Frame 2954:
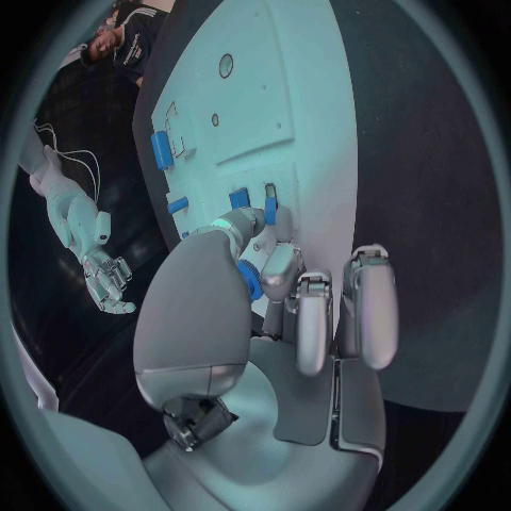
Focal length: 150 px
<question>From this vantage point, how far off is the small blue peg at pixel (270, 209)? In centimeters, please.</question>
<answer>12.8</answer>
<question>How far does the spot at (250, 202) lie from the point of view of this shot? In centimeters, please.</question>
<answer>15.2</answer>
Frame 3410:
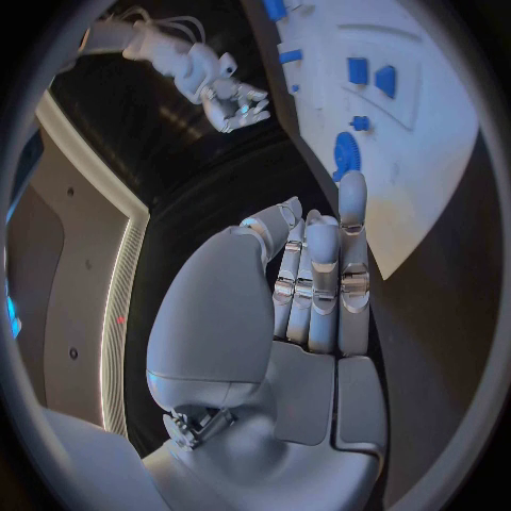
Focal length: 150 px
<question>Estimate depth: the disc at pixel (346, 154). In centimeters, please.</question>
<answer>16.2</answer>
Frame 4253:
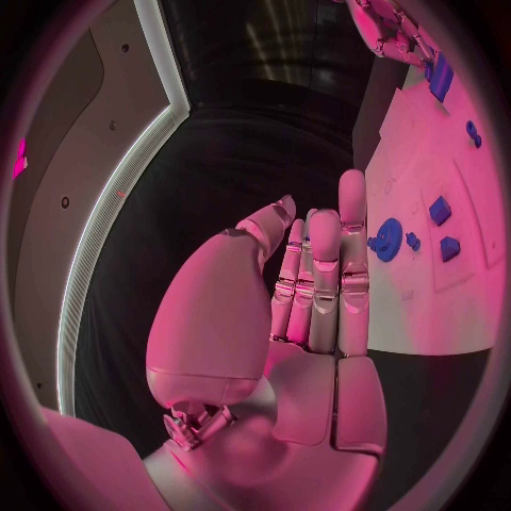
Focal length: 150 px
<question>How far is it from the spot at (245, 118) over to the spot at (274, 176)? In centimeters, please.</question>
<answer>71.4</answer>
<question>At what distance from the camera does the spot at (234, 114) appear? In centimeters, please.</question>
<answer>114.6</answer>
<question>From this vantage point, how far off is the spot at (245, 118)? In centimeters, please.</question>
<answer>108.3</answer>
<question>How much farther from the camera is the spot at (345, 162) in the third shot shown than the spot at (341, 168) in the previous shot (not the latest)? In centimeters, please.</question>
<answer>59.7</answer>
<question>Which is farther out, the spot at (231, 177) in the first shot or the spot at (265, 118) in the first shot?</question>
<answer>spot at (231, 177) in the first shot</answer>
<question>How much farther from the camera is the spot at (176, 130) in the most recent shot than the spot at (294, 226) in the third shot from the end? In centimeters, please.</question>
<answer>114.2</answer>
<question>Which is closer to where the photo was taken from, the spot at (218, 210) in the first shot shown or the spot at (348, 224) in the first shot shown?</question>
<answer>spot at (348, 224) in the first shot shown</answer>
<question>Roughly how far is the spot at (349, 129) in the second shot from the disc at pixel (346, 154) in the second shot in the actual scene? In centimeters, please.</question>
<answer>3.0</answer>
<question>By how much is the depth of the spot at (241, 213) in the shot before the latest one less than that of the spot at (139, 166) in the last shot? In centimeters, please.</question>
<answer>22.8</answer>
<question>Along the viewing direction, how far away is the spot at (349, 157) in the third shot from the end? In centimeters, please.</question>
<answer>8.1</answer>
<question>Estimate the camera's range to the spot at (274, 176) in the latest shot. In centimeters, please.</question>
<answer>79.9</answer>
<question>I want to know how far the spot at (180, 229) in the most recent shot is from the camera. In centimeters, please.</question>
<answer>76.8</answer>
